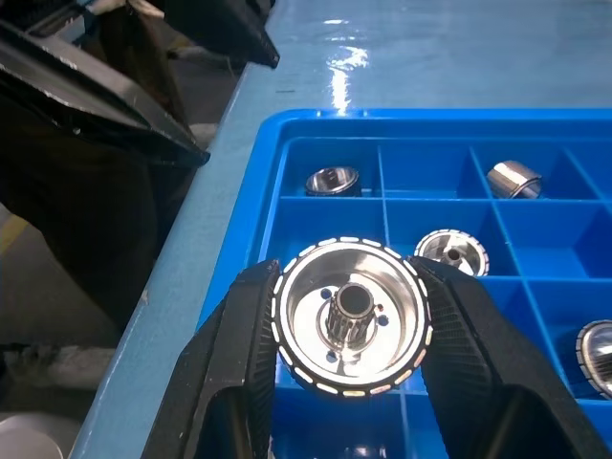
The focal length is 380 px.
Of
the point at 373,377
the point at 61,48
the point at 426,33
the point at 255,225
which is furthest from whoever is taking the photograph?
the point at 426,33

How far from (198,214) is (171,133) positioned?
151mm

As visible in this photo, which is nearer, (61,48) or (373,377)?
(373,377)

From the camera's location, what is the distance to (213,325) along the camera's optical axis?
7.4cm

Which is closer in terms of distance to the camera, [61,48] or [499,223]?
[61,48]

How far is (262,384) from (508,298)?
0.459ft

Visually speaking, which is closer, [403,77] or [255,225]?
[255,225]

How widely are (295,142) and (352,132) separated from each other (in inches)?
1.33

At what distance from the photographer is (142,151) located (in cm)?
11.4

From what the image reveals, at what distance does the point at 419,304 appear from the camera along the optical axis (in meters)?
0.080

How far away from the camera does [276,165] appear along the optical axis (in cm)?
20.5

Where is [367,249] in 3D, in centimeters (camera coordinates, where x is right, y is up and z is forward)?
(1.6, -0.5, 9.0)

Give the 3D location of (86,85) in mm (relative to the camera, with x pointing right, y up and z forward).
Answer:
(-58, 38, 102)

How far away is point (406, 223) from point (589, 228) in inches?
3.84

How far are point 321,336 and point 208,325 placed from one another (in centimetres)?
2.5

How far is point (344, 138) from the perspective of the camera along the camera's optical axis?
224mm

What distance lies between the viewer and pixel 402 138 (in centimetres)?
22.2

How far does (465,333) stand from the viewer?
7.0 centimetres

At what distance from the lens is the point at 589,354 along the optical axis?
0.157 metres

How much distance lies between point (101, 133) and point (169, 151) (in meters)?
0.019

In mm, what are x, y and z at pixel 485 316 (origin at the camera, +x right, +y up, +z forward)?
(35, -17, 71)

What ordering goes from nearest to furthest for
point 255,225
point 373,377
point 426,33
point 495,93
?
point 373,377
point 255,225
point 495,93
point 426,33

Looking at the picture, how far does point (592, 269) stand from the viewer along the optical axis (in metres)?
0.200
